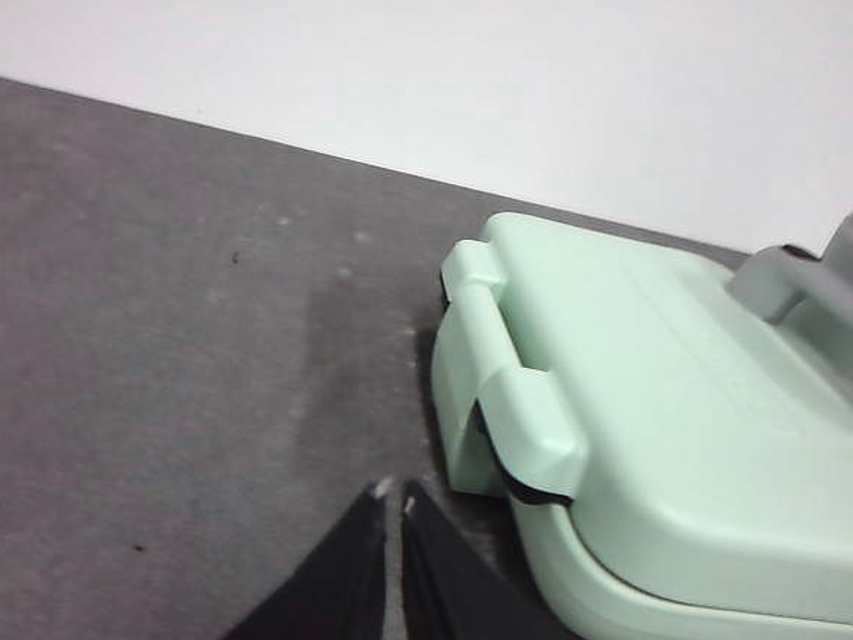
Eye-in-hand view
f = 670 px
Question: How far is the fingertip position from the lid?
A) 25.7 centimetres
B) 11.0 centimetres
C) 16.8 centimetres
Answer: C) 16.8 centimetres

